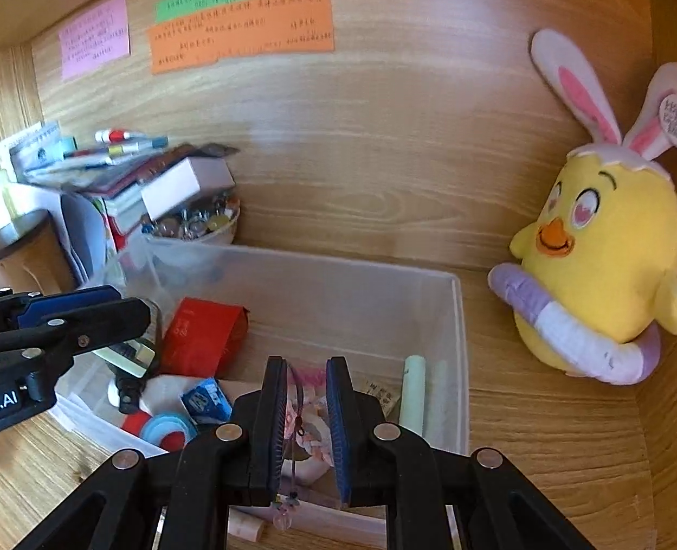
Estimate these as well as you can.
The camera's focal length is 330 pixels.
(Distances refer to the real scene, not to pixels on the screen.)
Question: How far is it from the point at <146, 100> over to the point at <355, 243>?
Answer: about 301 millimetres

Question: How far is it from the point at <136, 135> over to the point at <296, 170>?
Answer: about 206 millimetres

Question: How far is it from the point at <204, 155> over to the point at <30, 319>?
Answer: about 241 millimetres

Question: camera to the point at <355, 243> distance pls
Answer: about 363 millimetres

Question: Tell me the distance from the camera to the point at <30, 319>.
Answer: about 103 millimetres

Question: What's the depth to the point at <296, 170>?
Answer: about 331 millimetres

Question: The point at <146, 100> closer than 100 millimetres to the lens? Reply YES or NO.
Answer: NO

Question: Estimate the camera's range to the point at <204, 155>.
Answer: about 299 millimetres

